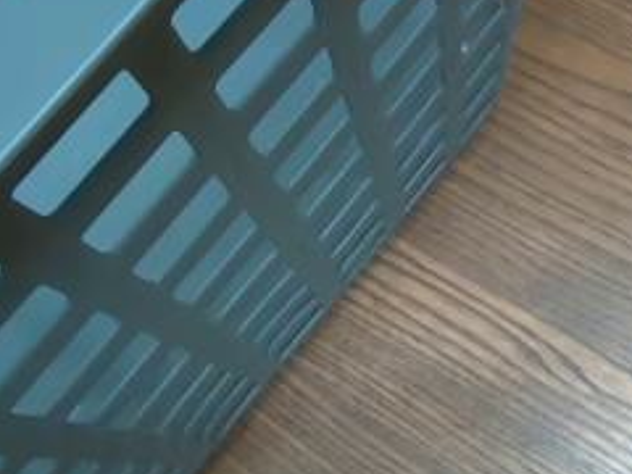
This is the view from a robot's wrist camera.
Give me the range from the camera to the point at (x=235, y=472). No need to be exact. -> 36 centimeters or so.
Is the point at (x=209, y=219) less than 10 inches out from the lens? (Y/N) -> Y.
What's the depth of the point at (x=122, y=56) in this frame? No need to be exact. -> About 11 centimeters from the camera.
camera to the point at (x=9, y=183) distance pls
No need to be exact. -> Approximately 11 centimeters.
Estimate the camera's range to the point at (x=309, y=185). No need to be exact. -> The depth is 23 centimeters.
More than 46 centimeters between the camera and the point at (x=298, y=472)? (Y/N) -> N.
